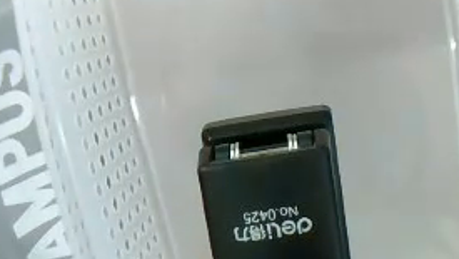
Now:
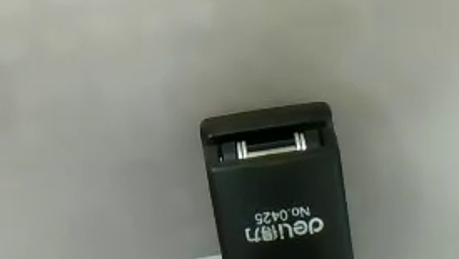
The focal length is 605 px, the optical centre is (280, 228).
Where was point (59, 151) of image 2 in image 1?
[202, 66]
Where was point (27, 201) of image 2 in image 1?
[184, 91]
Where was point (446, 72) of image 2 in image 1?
[389, 31]
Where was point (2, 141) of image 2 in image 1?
[175, 61]
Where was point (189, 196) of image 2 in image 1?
[263, 90]
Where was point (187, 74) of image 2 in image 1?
[262, 32]
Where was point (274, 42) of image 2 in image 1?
[302, 17]
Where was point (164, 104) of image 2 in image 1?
[251, 45]
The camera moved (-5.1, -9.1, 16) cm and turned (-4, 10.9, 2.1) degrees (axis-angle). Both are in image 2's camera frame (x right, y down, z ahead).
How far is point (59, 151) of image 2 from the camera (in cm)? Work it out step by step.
In image 1: (202, 66)
Lens distortion: too large to triangulate
Estimated depth: about 15.2 cm
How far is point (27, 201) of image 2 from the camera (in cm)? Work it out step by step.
In image 1: (184, 91)
Lens distortion: too large to triangulate
Estimated depth: about 15.6 cm
